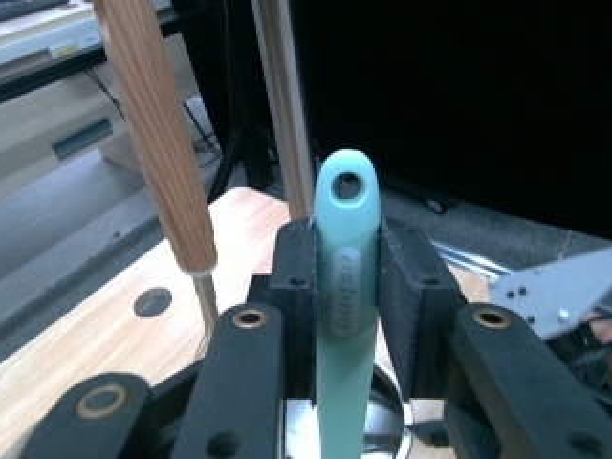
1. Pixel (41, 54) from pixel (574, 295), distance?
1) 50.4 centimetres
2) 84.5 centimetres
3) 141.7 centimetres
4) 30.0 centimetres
3
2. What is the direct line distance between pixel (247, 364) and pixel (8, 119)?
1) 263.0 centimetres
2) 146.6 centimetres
2
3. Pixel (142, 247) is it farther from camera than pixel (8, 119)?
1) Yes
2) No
1
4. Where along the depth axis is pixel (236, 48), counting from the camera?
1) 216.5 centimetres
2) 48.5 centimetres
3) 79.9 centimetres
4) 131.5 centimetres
4
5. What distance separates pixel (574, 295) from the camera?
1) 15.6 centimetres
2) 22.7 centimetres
2
